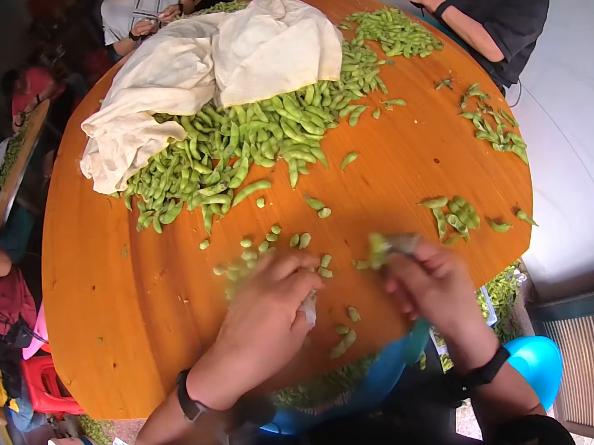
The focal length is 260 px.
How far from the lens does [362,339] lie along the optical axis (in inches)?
10.73

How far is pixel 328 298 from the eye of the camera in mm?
297

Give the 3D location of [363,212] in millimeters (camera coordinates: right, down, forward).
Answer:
(86, -14, 331)

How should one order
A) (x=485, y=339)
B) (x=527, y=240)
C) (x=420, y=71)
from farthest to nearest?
1. (x=420, y=71)
2. (x=527, y=240)
3. (x=485, y=339)

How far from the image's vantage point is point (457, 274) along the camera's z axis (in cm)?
20.5

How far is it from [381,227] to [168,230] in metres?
0.306

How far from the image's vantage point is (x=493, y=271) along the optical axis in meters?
0.276

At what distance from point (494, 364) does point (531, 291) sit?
1242 millimetres

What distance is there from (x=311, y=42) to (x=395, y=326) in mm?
394

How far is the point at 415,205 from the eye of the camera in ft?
1.060

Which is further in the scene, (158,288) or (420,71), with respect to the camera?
(420,71)

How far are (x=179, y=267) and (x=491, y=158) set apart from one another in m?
0.511

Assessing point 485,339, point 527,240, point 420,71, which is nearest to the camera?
point 485,339

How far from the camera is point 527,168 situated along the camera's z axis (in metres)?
0.315

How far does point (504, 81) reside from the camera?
21.94 inches

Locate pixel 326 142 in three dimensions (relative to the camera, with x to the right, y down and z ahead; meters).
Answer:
(0.043, -0.119, 0.377)

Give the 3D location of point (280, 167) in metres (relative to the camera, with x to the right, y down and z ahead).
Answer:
(-0.025, -0.079, 0.371)

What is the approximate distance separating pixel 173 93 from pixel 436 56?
1.754 ft

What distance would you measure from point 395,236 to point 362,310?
3.84 inches

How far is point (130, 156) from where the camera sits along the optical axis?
13.52 inches

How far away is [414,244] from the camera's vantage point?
0.244m

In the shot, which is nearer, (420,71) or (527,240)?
(527,240)

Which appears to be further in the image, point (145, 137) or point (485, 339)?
point (145, 137)
